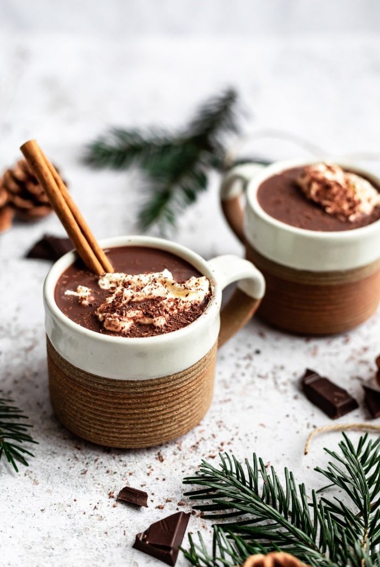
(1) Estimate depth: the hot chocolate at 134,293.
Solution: 53.4cm
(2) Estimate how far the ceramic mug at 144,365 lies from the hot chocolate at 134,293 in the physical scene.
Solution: 3.9cm
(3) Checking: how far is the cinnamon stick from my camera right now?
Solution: 55.9cm
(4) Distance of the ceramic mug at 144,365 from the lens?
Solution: 51.4cm
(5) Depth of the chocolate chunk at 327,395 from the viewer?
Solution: 58.6cm
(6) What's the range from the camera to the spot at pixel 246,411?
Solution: 58.7cm
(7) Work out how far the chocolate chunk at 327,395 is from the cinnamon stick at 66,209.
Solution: 17.1cm
